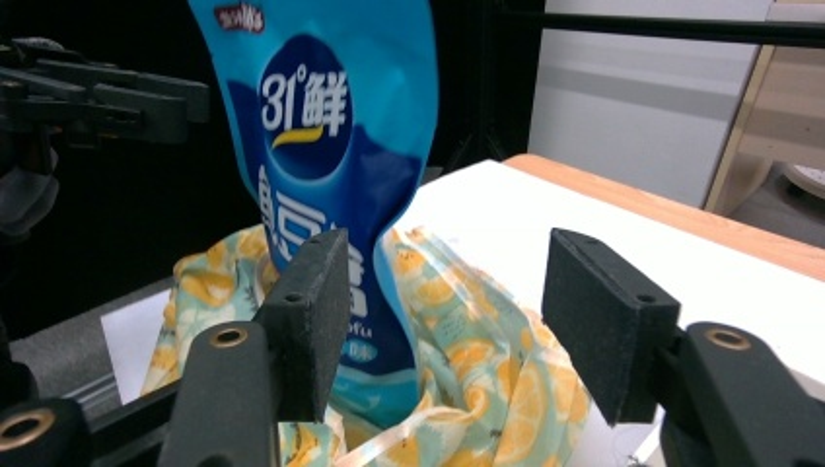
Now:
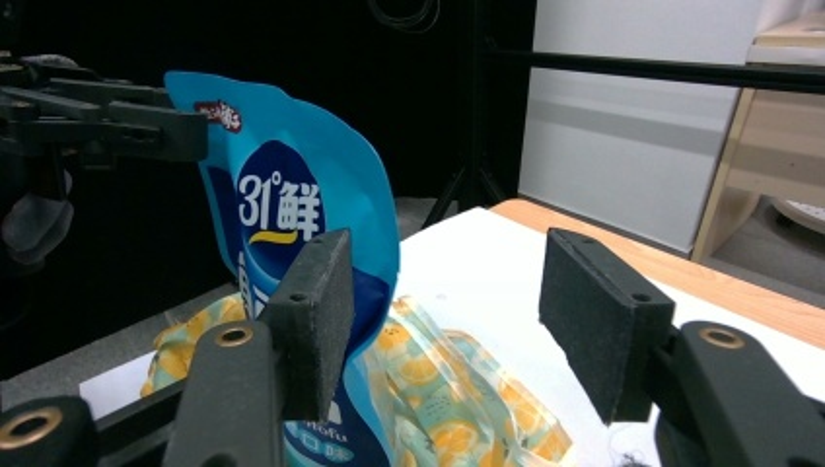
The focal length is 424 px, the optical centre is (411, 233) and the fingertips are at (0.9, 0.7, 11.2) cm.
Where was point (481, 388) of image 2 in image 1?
[497, 304]
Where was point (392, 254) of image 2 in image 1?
[425, 126]
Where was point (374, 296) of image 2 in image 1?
[401, 177]
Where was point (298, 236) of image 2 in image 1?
[324, 132]
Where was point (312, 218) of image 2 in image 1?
[338, 110]
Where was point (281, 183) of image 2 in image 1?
[306, 78]
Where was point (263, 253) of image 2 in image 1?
[287, 156]
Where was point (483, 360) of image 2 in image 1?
[498, 288]
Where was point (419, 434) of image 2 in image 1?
[436, 353]
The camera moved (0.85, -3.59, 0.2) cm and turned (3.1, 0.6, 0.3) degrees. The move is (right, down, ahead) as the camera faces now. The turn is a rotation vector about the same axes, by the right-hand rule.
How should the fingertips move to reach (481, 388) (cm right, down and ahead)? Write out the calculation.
Same point in image 1: (497, 304)
Lens distortion: small
Corrected for the turn = (497, 304) rotated by (-3.1, -0.6, -0.3) degrees = (494, 327)
Parallax in y = 327 - 388 = -61 px
Pixels from centre = 327 - 233 = 94 px
Depth = (focal length · move down - pixels from centre · move ahead) / parallax = (424 · (-3.59) - 94 · 0.2) / (-61) = (-1522.16 - 18.8) / (-61) = -1540.96 / (-61) = 25.3 cm
Right of the camera = (x - centre x) · depth / focal length = (481 - 411) · 25.3 / 424 = 4.2 cm
Down from the camera = (y - centre y) · depth / focal length = (388 - 233) · 25.3 / 424 = 9.2 cm
Offset = (right, down, depth) - fingertips = (4.2, 9.2, 25.3) - (0.9, 0.7, 11.2) = (3.3, 8.5, 14.1) cm
Would the fingertips close on that exact spot? no
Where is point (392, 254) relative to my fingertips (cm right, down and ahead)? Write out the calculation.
Same point in image 1: (425, 126)
Lens distortion: small
Corrected for the turn = (425, 126) rotated by (-3.1, -0.6, -0.3) degrees = (420, 150)
Parallax in y = 150 - 254 = -104 px
Pixels from centre = 150 - 233 = -83 px
Depth = (focal length · move down - pixels from centre · move ahead) / parallax = (424 · (-3.59) - (-83) · 0.2) / (-104) = (-1522.16 - (-16.6)) / (-104) = -1505.56 / (-104) = 14.5 cm
Right of the camera = (x - centre x) · depth / focal length = (392 - 411) · 14.5 / 424 = -0.6 cm
Down from the camera = (y - centre y) · depth / focal length = (254 - 233) · 14.5 / 424 = 0.7 cm
Offset = (right, down, depth) - fingertips = (-0.6, 0.7, 14.5) - (0.9, 0.7, 11.2) = (-1.5, 0.0, 3.3) cm
Would the fingertips close on that exact spot? no
